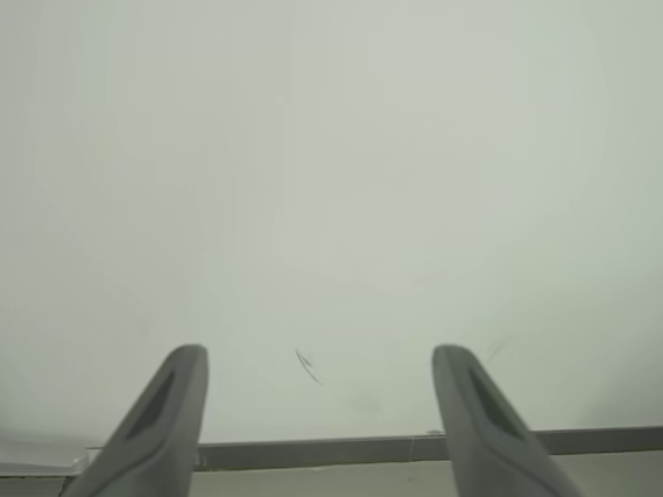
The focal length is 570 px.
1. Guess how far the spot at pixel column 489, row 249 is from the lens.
27.6 in.
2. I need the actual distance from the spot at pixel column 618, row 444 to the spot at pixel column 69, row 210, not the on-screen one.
32.8 in.
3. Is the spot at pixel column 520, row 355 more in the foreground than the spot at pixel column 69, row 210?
No.
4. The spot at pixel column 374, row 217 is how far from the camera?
26.6 in.
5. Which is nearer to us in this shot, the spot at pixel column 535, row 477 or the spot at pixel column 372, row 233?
The spot at pixel column 535, row 477.
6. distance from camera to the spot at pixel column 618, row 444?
33.2 in.
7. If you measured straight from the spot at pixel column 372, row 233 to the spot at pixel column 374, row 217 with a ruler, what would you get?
0.8 in.
